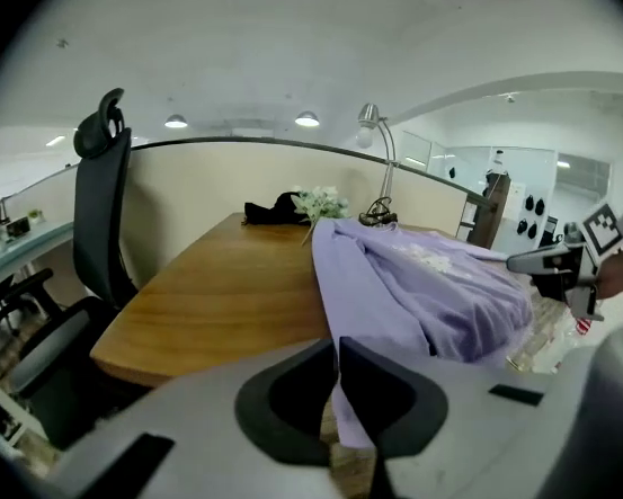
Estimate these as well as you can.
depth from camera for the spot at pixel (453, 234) About 32 inches.
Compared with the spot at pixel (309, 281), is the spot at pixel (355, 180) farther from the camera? Yes.
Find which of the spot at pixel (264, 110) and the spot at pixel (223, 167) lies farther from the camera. The spot at pixel (264, 110).
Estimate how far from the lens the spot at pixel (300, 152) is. About 23 inches.
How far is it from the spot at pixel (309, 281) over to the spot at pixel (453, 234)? About 41 inches.
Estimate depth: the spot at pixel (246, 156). About 22 inches.
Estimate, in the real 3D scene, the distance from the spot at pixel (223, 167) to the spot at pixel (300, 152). About 11 inches.
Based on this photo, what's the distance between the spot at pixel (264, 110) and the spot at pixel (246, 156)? About 187 inches.
